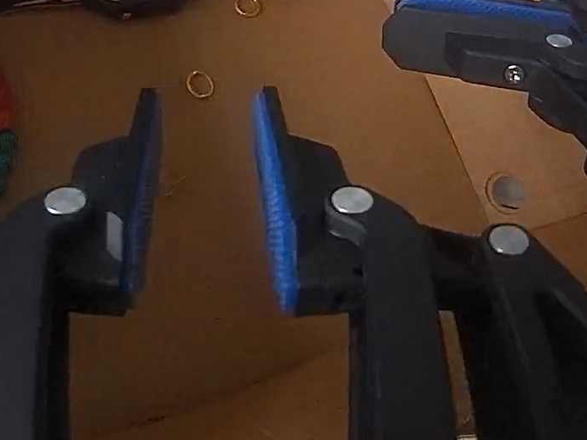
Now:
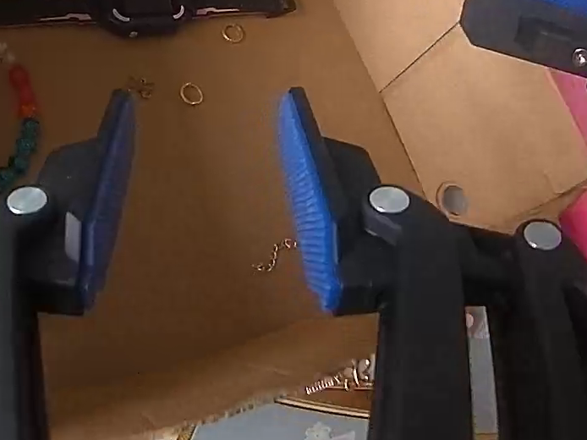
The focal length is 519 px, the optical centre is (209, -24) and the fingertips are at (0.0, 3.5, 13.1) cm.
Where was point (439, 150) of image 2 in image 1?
[488, 137]
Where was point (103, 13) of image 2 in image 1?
out of view
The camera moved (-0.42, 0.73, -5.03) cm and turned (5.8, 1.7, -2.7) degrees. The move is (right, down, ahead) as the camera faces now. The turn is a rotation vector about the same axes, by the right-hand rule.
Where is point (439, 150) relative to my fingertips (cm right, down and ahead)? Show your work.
Match in image 1: (488, 137)
Lens distortion: noticeable, but triangulation still works here
Without the rotation = (488, 137) rotated by (-5.8, -1.7, 2.7) degrees = (469, 207)
Shift in y = 207 − 150 = 57 px
Pixels from centre = 207 − (-24) = 231 px
Depth = (focal length × move down − pixels from centre × move ahead) ÷ shift = (519 × 0.73 − 231 × (-5.03)) ÷ 57 = (378.87 − (-1161.93)) ÷ 57 = 1540.8 ÷ 57 = 27.0 cm
Right of the camera ≈ 13.4 cm
Down from the camera ≈ 10.1 cm
Offset = (right, down, depth) − fingertips = (13.4, 10.1, 27.0) − (0.0, 3.5, 13.1) = (13.4, 6.6, 13.9) cm
Between the fingers? no
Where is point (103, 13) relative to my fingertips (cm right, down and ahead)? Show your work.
Match in image 1: out of view, so can't triangulate
Estimated depth ≈ 26.9 cm
Right of the camera = (x − centre x) × depth ÷ focal length = (103 − 209) × 26.9 ÷ 519 = -5.5 cm
Down from the camera = (y − centre y) × depth ÷ focal length = (13 − (-24)) × 26.9 ÷ 519 = 1.9 cm
Offset = (right, down, depth) − fingertips = (-5.5, 1.9, 26.9) − (0.0, 3.5, 13.1) = (-5.5, -1.6, 13.8) cm
Between the fingers? no
